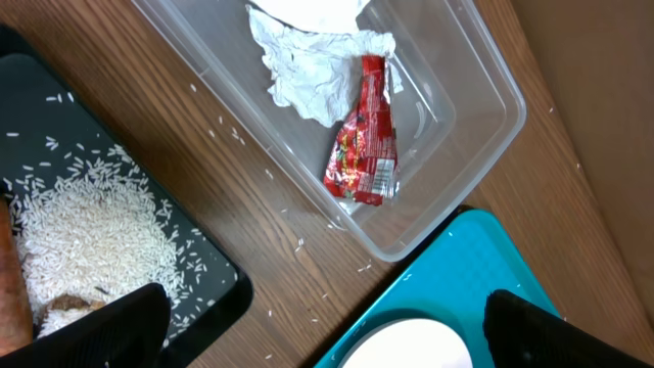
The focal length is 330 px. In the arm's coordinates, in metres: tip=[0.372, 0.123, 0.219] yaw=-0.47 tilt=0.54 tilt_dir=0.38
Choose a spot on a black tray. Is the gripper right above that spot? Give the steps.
Black tray: at (37, 118)
Spot straight below the gripper: (236, 207)
Gap right in the picture ≈ -0.144 m
Gap up in the picture ≈ 0.073 m
Picture right, in the arm's axes = (cos(yaw), sin(yaw)) = (cos(-0.47), sin(-0.47)) = (0.892, -0.453)
Picture up, in the arm's axes = (-sin(yaw), cos(yaw)) = (0.453, 0.892)
Move = gap right × picture right + gap up × picture up = -0.144 × (0.892, -0.453) + 0.073 × (0.453, 0.892) = (-0.095, 0.130) m
Goal = tip + move = (0.372, 0.123) + (-0.095, 0.130) = (0.277, 0.253) m
Length of the move = √((-0.095)² + 0.130²) = 0.161 m
Lined up (within 0.02 m)? 0.161 ≥ 0.02, so no
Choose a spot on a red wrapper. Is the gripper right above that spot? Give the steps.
Red wrapper: at (362, 167)
Spot straight below the gripper: (236, 207)
Gap right in the picture ≈ 0.112 m
Gap up in the picture ≈ 0.038 m
Picture right, in the arm's axes = (cos(yaw), sin(yaw)) = (cos(-0.47), sin(-0.47)) = (0.892, -0.453)
Picture up, in the arm's axes = (-sin(yaw), cos(yaw)) = (0.453, 0.892)
Move = gap right × picture right + gap up × picture up = 0.112 × (0.892, -0.453) + 0.038 × (0.453, 0.892) = (0.117, -0.017) m
Goal = tip + move = (0.372, 0.123) + (0.117, -0.017) = (0.489, 0.106) m
Length of the move = √(0.117² + (-0.017)²) = 0.118 m
Lined up (within 0.02 m)? 0.118 ≥ 0.02, so no
